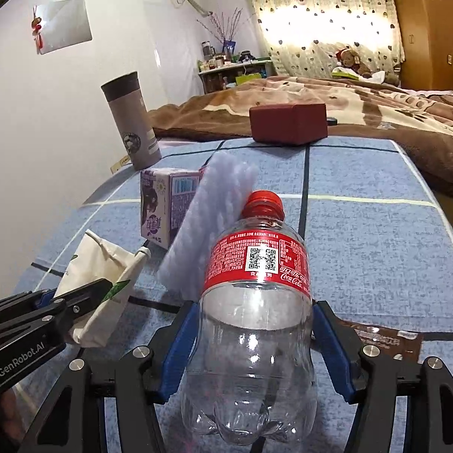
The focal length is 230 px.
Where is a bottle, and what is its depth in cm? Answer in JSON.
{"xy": [250, 385], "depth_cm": 7.6}
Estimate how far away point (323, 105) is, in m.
0.336
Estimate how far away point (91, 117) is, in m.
0.915
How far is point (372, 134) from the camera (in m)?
0.488
